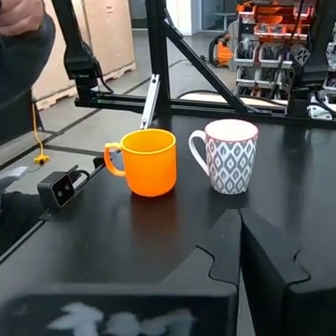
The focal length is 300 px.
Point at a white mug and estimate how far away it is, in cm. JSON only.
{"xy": [229, 154], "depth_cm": 44.7}
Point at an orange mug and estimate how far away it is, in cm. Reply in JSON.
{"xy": [146, 162], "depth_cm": 44.5}
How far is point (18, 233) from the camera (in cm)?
71.9
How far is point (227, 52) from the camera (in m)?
3.463
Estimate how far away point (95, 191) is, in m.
0.511
